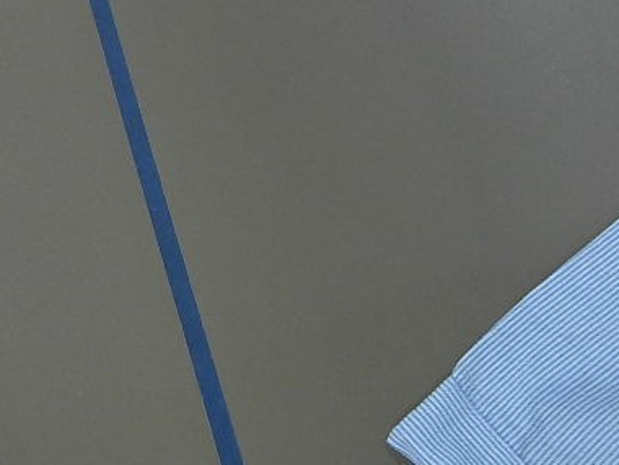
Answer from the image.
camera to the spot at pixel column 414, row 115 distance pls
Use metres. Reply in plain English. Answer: The depth is 0.396 m.
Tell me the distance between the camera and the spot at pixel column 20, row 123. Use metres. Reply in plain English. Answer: Depth: 0.404 m.
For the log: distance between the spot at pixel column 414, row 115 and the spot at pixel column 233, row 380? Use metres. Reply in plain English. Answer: About 0.164 m.
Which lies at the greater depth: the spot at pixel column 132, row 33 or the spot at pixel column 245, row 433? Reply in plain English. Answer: The spot at pixel column 132, row 33 is more distant.
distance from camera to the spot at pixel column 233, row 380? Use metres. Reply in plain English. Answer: The spot at pixel column 233, row 380 sits about 0.362 m away.
